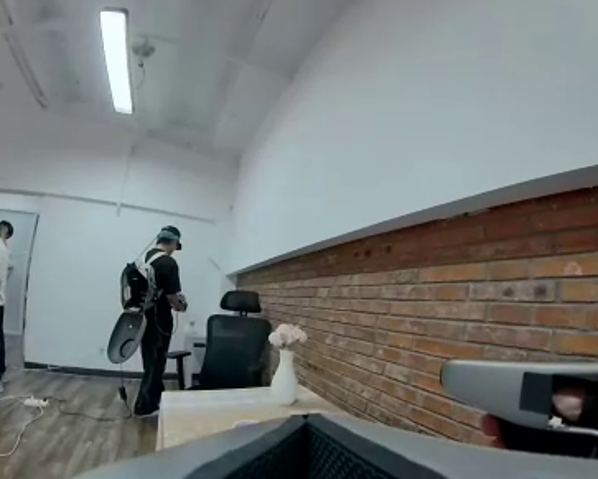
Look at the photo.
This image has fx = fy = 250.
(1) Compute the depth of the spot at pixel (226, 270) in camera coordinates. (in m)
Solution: 3.06
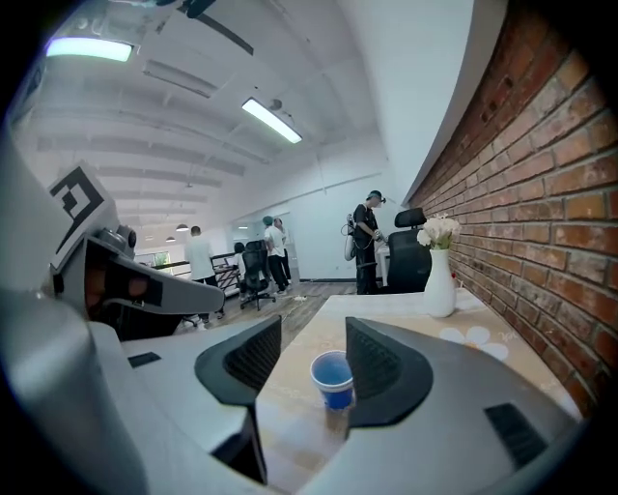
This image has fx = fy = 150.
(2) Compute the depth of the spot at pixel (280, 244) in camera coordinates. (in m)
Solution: 2.85
